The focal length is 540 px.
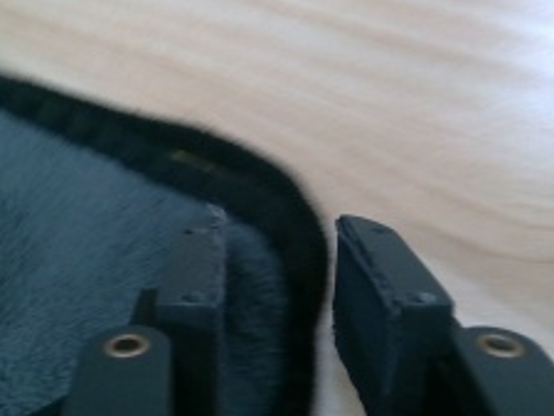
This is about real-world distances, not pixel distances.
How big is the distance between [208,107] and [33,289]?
71 mm

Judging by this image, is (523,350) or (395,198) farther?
(395,198)

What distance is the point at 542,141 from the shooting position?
141 mm

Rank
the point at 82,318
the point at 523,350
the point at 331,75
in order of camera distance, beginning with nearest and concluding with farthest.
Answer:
the point at 523,350 < the point at 82,318 < the point at 331,75

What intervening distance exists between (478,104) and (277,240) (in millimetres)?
73

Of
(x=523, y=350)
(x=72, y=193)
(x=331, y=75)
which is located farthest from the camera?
(x=331, y=75)

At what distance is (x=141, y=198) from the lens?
131 millimetres

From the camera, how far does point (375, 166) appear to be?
14.1 cm

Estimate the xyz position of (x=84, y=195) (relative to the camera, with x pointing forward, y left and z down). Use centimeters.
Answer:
(13.4, 4.9, -0.3)

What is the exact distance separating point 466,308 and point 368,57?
77mm

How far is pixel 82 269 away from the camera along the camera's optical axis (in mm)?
118

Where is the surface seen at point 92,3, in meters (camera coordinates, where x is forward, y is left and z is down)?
(0.181, 0.063, -0.070)

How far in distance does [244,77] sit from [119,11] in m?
0.05

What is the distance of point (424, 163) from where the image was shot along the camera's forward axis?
140mm

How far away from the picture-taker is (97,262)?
11.9 cm

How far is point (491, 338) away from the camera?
0.07 metres

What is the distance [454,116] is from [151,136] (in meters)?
0.08

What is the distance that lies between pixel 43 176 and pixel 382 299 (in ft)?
0.34

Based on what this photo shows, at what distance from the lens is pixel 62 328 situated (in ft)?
0.35

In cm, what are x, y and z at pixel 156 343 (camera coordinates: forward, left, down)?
(6.9, 1.6, 1.8)

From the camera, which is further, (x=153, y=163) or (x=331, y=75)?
(x=331, y=75)

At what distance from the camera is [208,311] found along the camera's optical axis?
0.07 meters

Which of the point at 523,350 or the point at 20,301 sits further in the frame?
the point at 20,301
